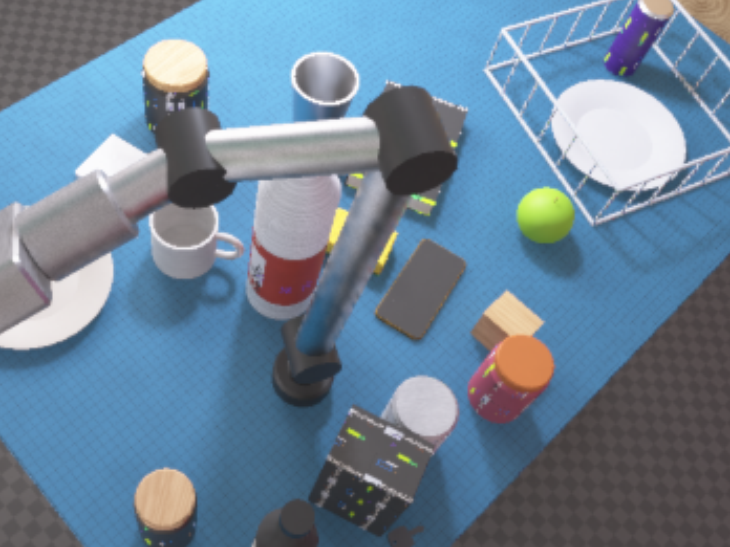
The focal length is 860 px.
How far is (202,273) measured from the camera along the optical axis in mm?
1091

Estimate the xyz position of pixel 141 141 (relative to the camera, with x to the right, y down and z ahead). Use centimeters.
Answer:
(-31.1, -18.4, 117.5)

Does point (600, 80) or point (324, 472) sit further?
point (600, 80)

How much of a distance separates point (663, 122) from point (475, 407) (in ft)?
1.894

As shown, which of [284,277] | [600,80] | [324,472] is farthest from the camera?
[600,80]

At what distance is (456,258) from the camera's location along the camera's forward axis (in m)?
1.163

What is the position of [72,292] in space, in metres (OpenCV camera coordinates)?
(-0.364, 0.024, 1.045)

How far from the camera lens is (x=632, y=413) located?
215.1 centimetres

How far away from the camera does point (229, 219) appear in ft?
3.741

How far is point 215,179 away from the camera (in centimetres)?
67.4

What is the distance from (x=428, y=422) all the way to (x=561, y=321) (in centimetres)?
30.5

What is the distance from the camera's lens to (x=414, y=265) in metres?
1.147

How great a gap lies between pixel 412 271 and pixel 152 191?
52.7 cm

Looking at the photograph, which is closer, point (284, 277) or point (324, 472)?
point (324, 472)

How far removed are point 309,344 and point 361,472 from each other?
149 millimetres

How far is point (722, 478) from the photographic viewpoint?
2111mm

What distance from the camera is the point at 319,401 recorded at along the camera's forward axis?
103.0 centimetres

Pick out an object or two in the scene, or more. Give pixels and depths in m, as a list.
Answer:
- phone (420,290): 1.130 m
- box (372,472): 0.846 m
- jar (173,80): 1.084 m
- mug (187,233): 1.114 m
